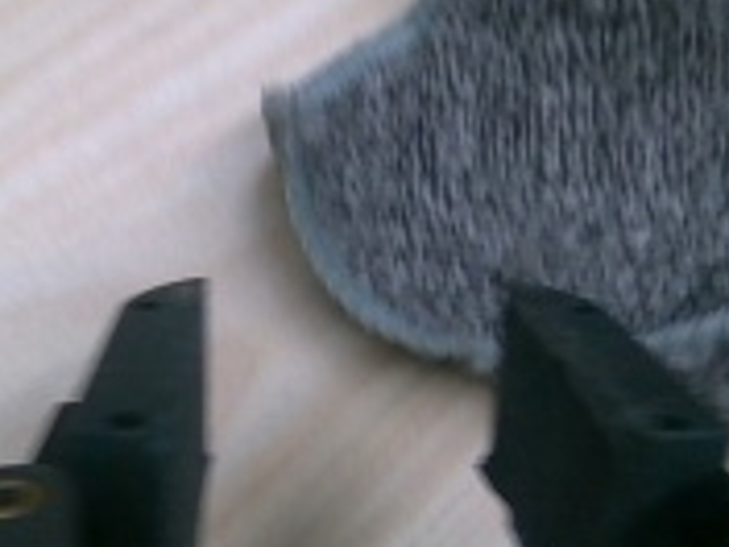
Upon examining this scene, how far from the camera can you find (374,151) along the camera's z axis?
0.467 feet

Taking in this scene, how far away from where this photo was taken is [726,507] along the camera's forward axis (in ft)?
0.242

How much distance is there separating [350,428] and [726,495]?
0.071m

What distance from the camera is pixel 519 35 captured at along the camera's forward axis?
0.160 m

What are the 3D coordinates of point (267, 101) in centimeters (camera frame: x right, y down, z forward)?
(-1.7, -2.9, 15.2)

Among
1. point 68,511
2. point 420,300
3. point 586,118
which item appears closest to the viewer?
point 68,511

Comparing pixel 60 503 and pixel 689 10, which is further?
pixel 689 10

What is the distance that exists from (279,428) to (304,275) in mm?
25

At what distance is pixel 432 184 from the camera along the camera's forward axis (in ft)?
0.466

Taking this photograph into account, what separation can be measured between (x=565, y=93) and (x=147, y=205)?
0.240 ft

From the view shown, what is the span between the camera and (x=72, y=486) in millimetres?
71

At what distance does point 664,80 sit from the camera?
16.3cm

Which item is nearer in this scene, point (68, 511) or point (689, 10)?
point (68, 511)

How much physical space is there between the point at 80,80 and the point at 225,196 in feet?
0.110

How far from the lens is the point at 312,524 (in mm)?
131

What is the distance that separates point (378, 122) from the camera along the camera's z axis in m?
0.145

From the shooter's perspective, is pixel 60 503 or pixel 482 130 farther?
pixel 482 130

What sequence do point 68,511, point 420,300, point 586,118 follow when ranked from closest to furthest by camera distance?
point 68,511 → point 420,300 → point 586,118

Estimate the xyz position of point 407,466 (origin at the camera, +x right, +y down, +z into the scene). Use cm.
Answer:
(0.6, 2.9, 13.7)

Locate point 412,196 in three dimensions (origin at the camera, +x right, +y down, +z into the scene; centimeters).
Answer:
(0.7, -1.2, 14.0)

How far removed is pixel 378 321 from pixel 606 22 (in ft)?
0.238

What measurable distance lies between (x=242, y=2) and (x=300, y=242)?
5.3 centimetres

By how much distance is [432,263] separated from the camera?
136 mm
